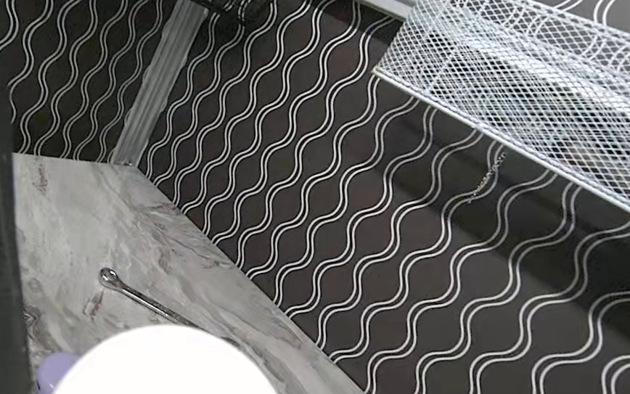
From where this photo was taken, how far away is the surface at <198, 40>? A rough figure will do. 829 millimeters
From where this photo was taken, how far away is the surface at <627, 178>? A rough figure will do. 474 millimeters
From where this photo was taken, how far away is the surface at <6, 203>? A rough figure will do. 92 millimeters
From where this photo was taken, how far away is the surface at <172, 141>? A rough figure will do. 844 millimeters
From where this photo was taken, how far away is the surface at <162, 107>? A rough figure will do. 855 millimeters
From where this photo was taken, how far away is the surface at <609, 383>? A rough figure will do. 600 millimeters
